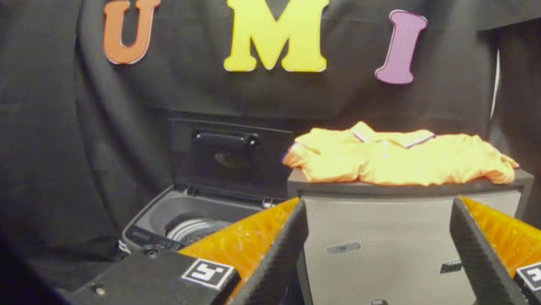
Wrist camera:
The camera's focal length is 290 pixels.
### Estimate the distance between the camera and the pale cabinet at pixel (382, 274).
A) 252 millimeters B) 435 millimeters
B

### Work out how far point (512, 46) is from the pale cabinet at pixel (382, 274).
A) 1425 millimeters B) 855 millimeters C) 2374 millimeters D) 3956 millimeters
B

### Which is closest to the camera between the washing machine at pixel (191, 224) and the orange clothes at pixel (399, 156)?
A) the orange clothes B) the washing machine
A

### how far the washing machine at pixel (191, 224) from the orange clothes at pixel (399, 156)
A) 1001 millimeters B) 617 millimeters
B

### Is point (512, 46) farther from the camera than point (421, 66), or is it the other way around?
A) point (512, 46) B) point (421, 66)
B

